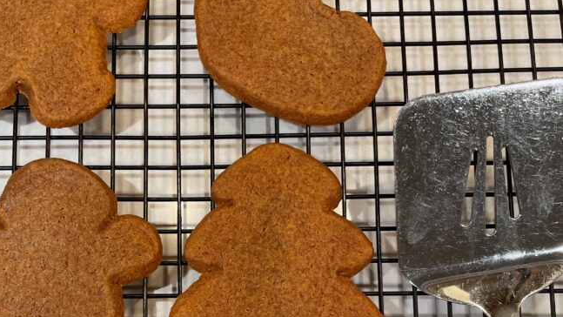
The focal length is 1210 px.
(1) i need the depth for the surface at (451,252)
In mm, please.
Solution: Roughly 403 mm.
(2) Along the viewing direction, how far away is the spatula slot located at (490,188)? In mm, please.
Solution: Roughly 421 mm.
(3) Find the depth of the surface at (214,247). In mm, please.
Solution: Roughly 411 mm.
(4) In this picture, how far from the camera is the surface at (101,305)? In mm, please.
Solution: Roughly 408 mm.
(5) How far are the surface at (158,73) and the spatula slot located at (490,188) from each other? In mm, please.
Solution: Roughly 125 mm.
(6) depth from camera for the surface at (158,73)
In mm, please.
Solution: Roughly 439 mm.
(7) Straight-line distance, the surface at (451,252) to the surface at (101,305)? In mm, please.
Solution: Roughly 118 mm.
